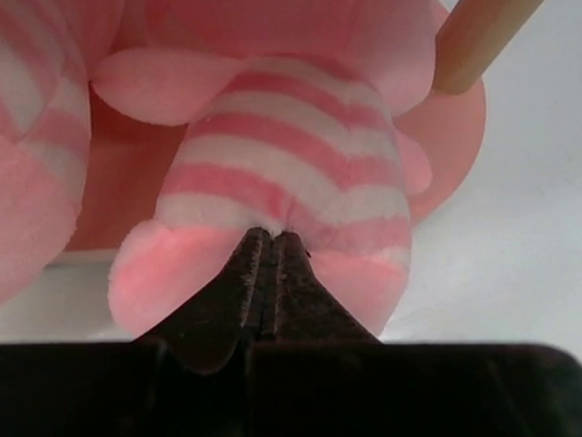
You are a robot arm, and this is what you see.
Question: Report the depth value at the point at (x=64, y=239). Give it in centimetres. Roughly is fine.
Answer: 16 cm

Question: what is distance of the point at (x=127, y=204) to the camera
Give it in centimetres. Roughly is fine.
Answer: 22 cm

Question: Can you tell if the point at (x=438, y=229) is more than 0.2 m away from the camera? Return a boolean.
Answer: True

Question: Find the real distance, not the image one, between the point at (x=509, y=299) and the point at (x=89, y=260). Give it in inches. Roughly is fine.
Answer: 8 in

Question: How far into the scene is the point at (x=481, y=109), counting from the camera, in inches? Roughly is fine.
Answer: 11 in

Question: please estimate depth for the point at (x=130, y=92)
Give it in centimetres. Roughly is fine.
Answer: 18 cm

